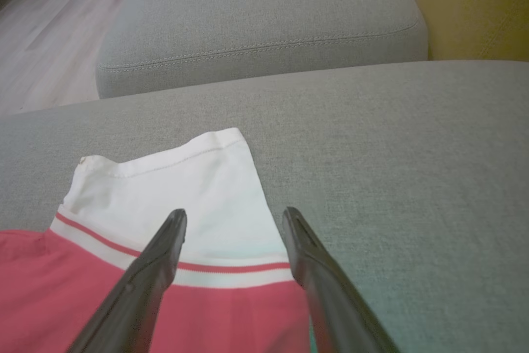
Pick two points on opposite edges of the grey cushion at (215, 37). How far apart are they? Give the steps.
Actual span: about 50.9 cm
Edges: (99, 51), (420, 13)
Apparent span = sqrt((420 - 99)^2 + (51 - 13)^2) = 323 px
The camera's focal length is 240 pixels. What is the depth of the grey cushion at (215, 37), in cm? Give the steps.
Distance = focal length * actual span / apparent span = 240 * 50.9 / 323 = 37.8 cm
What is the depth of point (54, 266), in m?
0.150
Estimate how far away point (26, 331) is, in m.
0.126
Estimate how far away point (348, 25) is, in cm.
32.8
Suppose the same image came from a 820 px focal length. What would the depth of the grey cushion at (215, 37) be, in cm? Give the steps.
Distance = focal length * actual span / apparent span = 820 * 50.9 / 323 = 129.2 cm
